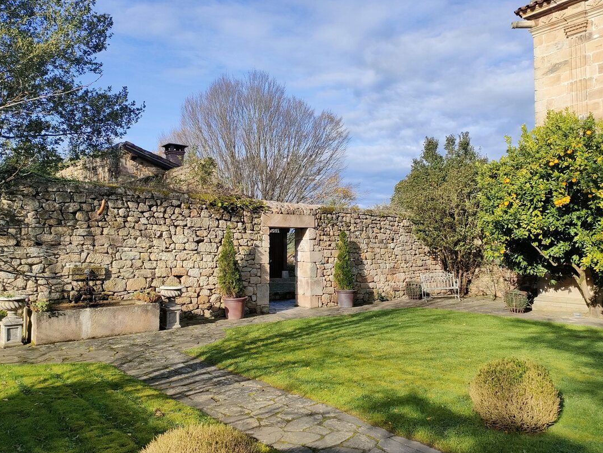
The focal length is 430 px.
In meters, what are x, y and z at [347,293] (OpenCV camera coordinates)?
(1.35, 1.96, 12.69)

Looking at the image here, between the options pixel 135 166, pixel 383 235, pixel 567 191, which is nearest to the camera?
pixel 567 191

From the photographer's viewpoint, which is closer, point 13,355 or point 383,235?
point 13,355

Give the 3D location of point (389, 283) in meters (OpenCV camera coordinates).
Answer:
(2.97, 1.90, 14.57)

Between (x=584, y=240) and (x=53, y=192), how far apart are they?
35.3ft

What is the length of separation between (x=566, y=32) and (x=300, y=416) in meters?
12.0

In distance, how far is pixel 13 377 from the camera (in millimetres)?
5681

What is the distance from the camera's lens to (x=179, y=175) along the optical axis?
16748 mm

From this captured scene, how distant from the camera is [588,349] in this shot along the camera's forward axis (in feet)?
22.0

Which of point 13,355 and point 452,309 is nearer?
point 13,355

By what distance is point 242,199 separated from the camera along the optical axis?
1148cm

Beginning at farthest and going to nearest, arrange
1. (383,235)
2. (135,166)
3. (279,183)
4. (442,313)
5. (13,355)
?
(279,183), (135,166), (383,235), (442,313), (13,355)

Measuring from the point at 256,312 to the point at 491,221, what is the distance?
20.8ft

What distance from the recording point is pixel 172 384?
5461 mm

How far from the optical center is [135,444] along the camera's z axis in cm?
371

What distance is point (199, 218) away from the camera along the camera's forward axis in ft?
35.4

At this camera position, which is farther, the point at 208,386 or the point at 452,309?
the point at 452,309

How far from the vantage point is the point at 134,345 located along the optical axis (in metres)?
7.78

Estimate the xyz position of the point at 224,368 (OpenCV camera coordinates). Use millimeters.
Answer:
(-1070, 1987, 6180)

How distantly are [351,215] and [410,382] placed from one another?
8861 millimetres

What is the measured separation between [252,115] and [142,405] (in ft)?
62.5

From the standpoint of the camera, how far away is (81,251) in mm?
9100

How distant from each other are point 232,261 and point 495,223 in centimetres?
645
